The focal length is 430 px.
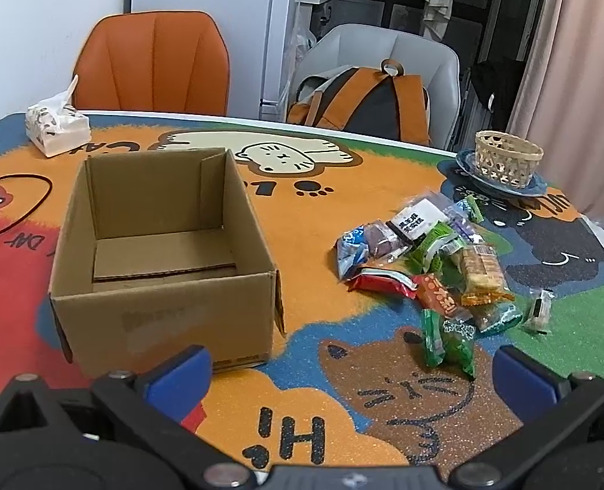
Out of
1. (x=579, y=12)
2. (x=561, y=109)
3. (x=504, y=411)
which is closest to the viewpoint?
(x=504, y=411)

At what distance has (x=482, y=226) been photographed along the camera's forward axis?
1.806ft

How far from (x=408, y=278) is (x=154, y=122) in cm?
57.1

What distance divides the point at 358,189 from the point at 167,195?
0.904 ft

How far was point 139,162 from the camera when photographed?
1.325ft

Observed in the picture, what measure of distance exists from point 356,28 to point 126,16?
698 mm

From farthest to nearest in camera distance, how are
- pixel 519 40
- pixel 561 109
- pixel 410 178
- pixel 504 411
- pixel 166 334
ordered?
1. pixel 519 40
2. pixel 561 109
3. pixel 410 178
4. pixel 504 411
5. pixel 166 334

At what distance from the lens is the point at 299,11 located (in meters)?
1.765

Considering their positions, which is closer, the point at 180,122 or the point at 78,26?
the point at 180,122

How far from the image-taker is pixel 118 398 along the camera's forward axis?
0.082 m

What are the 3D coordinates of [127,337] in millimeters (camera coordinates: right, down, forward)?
(-118, 61, 268)

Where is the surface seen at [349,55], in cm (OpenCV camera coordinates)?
(12.2, -52.5, 111.2)

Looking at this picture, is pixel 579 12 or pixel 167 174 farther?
pixel 579 12

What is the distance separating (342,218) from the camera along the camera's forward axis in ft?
1.740

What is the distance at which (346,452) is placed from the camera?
0.915ft

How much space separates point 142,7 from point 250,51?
39.9 centimetres

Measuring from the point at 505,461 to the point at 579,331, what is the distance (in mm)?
429

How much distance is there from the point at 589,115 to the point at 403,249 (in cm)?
172.1

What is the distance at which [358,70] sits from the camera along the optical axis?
1059 mm

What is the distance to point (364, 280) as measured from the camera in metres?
0.416

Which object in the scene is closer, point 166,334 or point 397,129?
point 166,334

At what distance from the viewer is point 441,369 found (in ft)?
1.137

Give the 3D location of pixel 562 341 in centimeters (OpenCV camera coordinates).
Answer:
(26.6, 10.1, 37.9)
